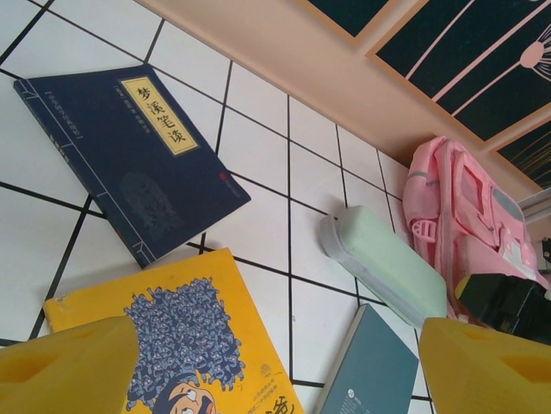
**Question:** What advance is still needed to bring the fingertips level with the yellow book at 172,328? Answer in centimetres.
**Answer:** around 11.3 centimetres

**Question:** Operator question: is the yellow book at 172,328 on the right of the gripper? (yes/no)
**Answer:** no

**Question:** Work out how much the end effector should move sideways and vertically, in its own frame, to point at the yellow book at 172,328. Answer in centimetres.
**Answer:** 7.6 centimetres to the left / 11.5 centimetres down

